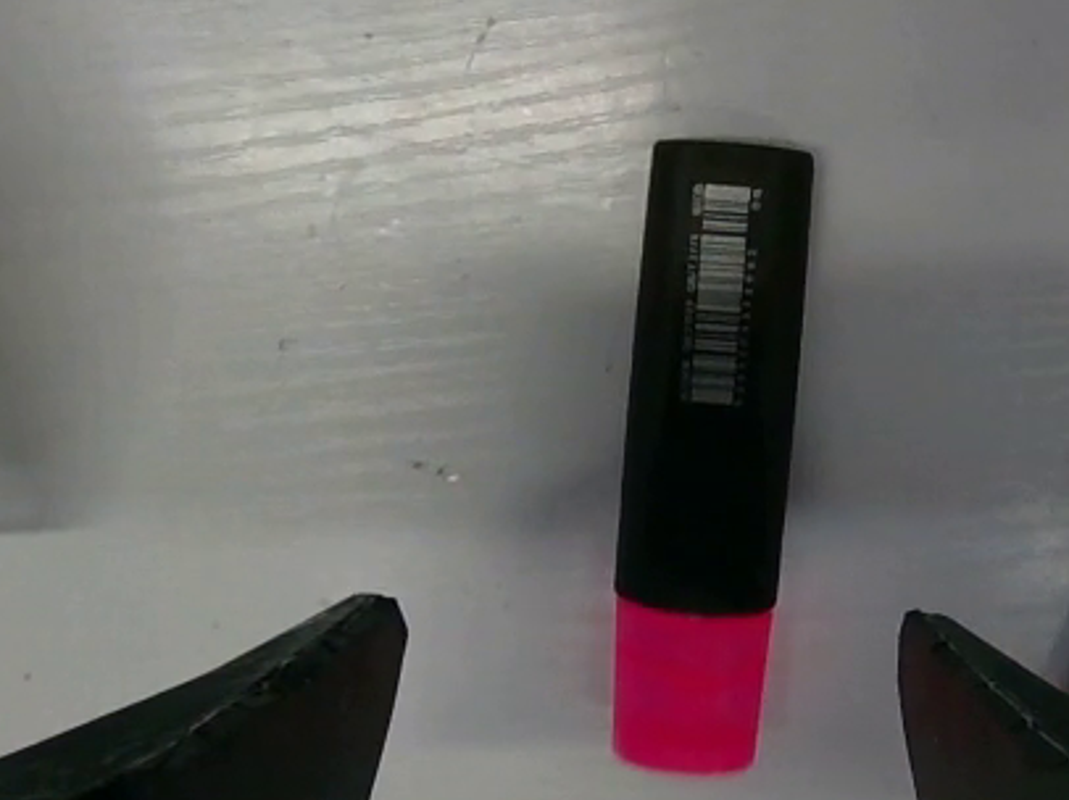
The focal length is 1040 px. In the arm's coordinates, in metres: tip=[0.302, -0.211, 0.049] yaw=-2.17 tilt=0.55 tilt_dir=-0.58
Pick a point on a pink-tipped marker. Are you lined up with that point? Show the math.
Pink-tipped marker: at (717, 351)
Where the gripper would land: (650, 575)
Error right in the picture ≈ 0.010 m
Error up in the picture ≈ 0.036 m
Picture right, in the arm's axes = (cos(yaw), sin(yaw)) = (cos(-2.17), sin(-2.17)) = (-0.564, -0.826)
Picture up, in the arm's axes = (-sin(yaw), cos(yaw)) = (0.826, -0.564)
Move = error right × picture right + error up × picture up = 0.010 × (-0.564, -0.826) + 0.036 × (0.826, -0.564) = (0.024, -0.029) m
Target = tip + move = (0.302, -0.211) + (0.024, -0.029) = (0.326, -0.240) m
Length of the move = √(0.024² + (-0.029)²) = 0.038 m
Lined up (within 0.02 m)? 0.038 ≥ 0.02, so no
